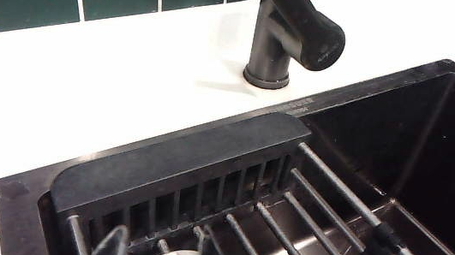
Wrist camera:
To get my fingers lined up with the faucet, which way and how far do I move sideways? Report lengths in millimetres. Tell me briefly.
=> 79 millimetres to the right.
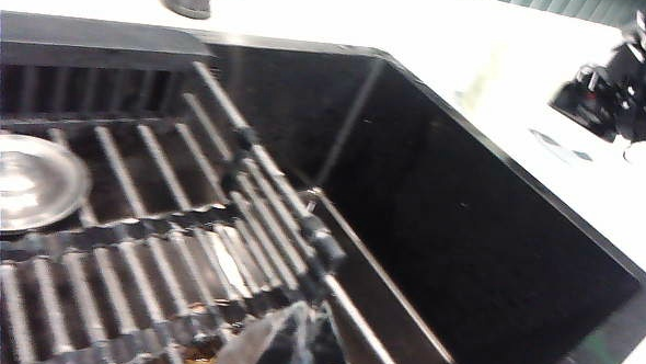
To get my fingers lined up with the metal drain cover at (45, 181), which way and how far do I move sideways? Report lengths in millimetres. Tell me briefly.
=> 190 millimetres to the left.
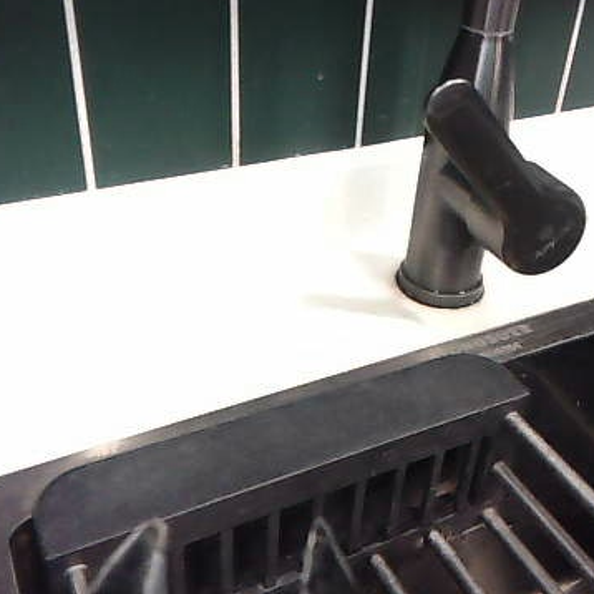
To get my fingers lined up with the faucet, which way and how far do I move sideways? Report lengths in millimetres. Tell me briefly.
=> 80 millimetres to the right.
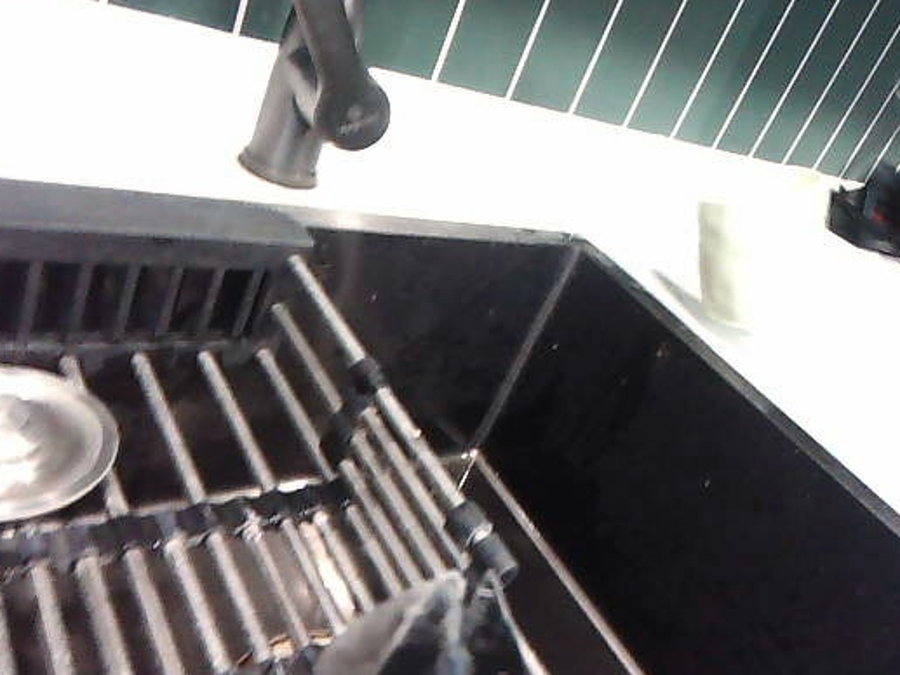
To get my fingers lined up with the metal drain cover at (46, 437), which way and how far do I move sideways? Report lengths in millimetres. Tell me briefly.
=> 194 millimetres to the left.
